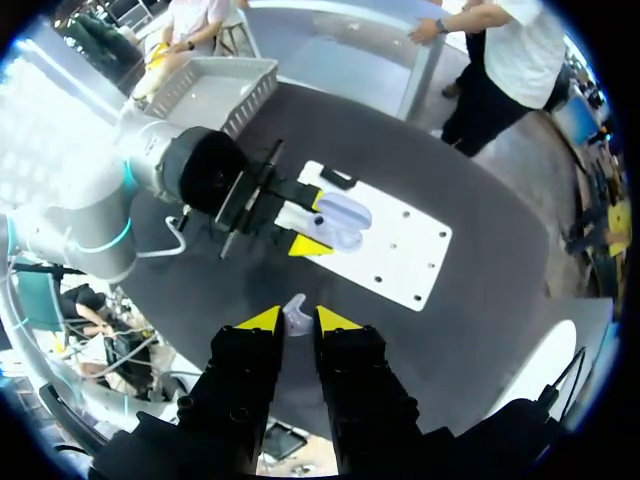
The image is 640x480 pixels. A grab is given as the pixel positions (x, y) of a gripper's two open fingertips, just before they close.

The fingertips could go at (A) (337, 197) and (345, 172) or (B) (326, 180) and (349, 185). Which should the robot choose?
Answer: A

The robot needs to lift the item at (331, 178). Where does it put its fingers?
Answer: [[332, 192], [342, 173]]

